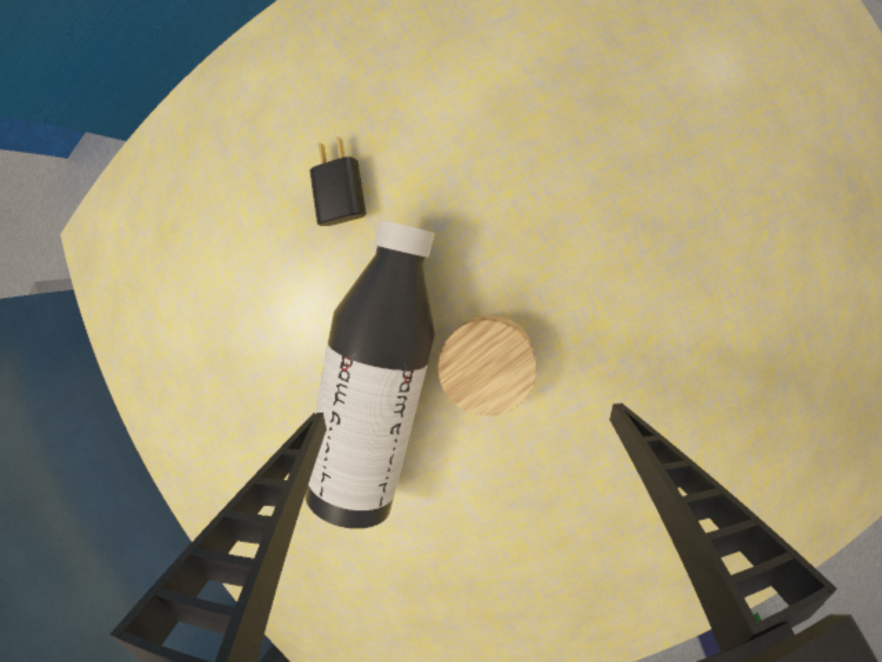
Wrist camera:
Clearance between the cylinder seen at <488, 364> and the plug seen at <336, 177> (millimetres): 87
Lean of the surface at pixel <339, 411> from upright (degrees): 78
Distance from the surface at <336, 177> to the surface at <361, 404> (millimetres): 131
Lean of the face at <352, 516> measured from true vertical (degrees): 66
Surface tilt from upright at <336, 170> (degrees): 89
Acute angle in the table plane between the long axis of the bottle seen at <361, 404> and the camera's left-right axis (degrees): 76
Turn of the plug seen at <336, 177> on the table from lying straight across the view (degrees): 80
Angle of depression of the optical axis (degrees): 77
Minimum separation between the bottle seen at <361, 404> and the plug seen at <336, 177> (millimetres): 22
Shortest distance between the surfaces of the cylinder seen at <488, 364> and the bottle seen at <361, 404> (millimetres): 5
